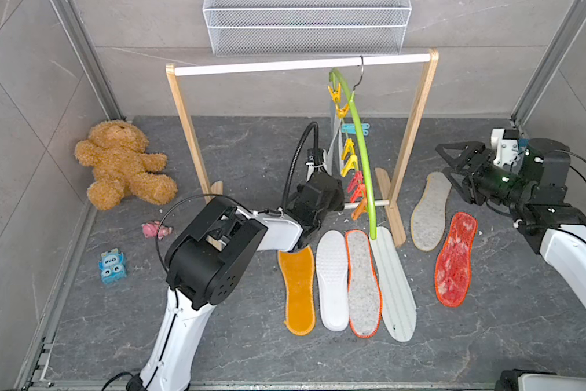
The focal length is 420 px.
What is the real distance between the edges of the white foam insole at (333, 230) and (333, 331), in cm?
22.2
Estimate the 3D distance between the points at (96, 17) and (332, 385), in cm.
96.7
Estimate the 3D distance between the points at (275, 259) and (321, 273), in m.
0.11
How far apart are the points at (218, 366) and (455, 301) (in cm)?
49.8
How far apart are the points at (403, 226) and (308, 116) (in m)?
0.43
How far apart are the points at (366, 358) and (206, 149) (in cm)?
65.5
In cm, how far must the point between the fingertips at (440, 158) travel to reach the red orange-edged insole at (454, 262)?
27.2
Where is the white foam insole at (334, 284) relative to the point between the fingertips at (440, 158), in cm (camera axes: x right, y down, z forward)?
-20.2, 27.3, 8.0
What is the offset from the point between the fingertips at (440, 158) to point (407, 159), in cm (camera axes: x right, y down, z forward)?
-5.2, 0.3, 5.1
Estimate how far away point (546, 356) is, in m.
0.82
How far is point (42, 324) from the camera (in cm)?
90.7
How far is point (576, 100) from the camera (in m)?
1.04
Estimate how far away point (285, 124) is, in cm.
121.9
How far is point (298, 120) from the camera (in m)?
1.23
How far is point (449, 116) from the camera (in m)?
1.24
